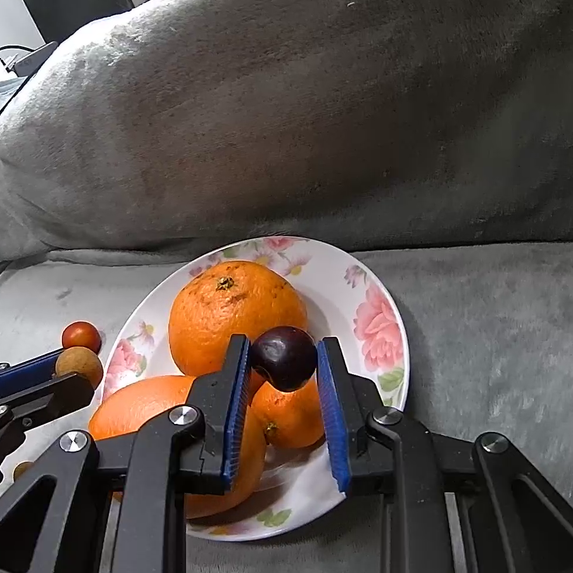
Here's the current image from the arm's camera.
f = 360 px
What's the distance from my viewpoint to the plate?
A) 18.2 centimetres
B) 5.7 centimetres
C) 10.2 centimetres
A)
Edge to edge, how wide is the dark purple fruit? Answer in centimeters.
2.3 centimetres.
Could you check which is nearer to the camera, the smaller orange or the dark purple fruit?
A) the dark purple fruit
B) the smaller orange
A)
